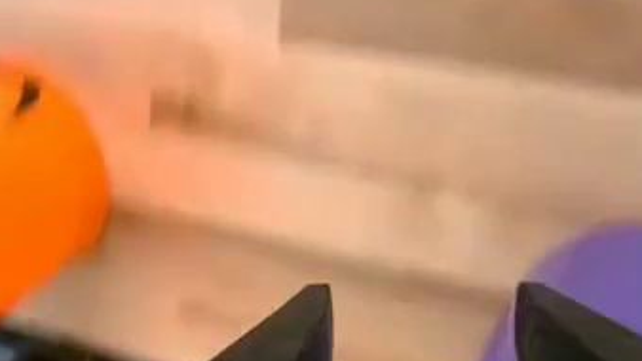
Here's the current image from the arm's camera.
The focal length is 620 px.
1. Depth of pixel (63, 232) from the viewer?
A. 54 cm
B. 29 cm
B
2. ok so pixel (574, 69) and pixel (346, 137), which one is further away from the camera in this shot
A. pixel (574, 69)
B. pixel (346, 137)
B
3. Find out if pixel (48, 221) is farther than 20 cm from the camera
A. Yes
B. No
A
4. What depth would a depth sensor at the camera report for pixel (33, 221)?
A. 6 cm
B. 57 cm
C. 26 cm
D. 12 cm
C
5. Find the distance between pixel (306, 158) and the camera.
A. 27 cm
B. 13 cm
A
